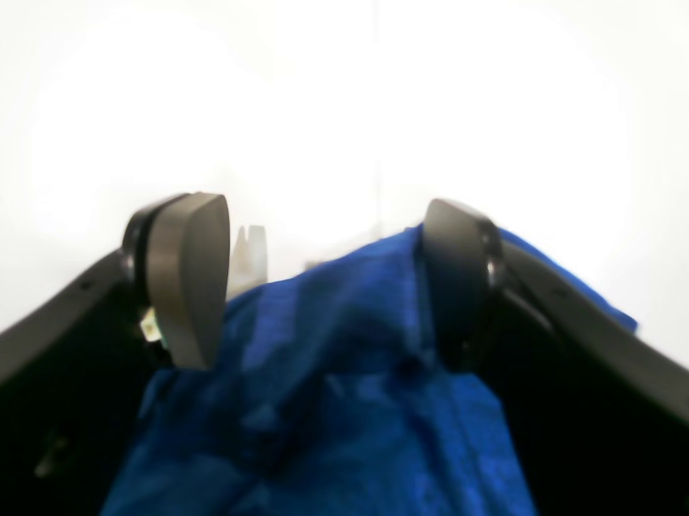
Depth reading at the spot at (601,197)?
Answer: ~16.4cm
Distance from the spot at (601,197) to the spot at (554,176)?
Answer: ~2.1cm
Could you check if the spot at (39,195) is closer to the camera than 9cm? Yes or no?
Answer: no
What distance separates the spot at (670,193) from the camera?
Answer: ~16.4cm
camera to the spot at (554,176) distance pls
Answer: ~16.3cm
